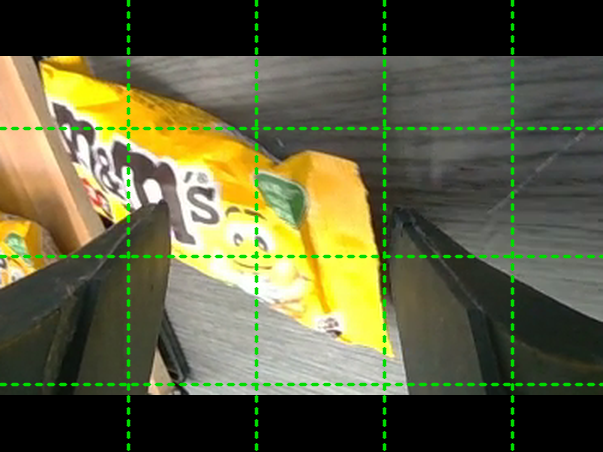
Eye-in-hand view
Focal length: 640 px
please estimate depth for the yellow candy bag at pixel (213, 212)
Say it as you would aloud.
sixteen centimetres

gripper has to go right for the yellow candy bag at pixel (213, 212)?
no

